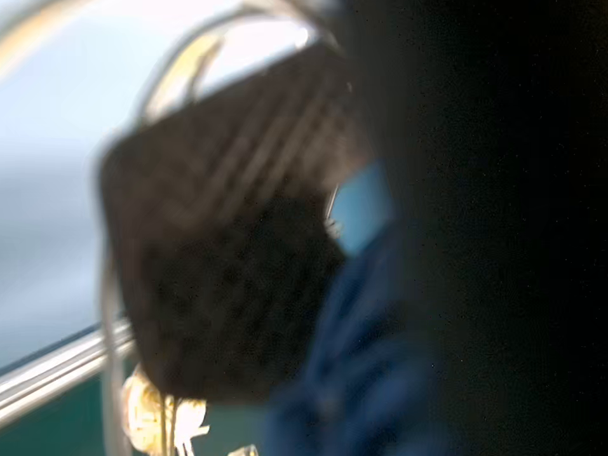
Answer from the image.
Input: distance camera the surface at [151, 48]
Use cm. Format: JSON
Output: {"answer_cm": 40.9}
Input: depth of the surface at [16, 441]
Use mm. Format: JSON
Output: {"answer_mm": 440}
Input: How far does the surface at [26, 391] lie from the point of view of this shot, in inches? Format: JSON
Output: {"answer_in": 17.3}
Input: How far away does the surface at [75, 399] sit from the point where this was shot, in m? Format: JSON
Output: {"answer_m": 0.494}
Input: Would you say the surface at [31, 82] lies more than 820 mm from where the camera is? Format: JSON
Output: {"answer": false}
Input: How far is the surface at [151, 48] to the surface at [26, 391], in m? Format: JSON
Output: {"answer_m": 0.353}
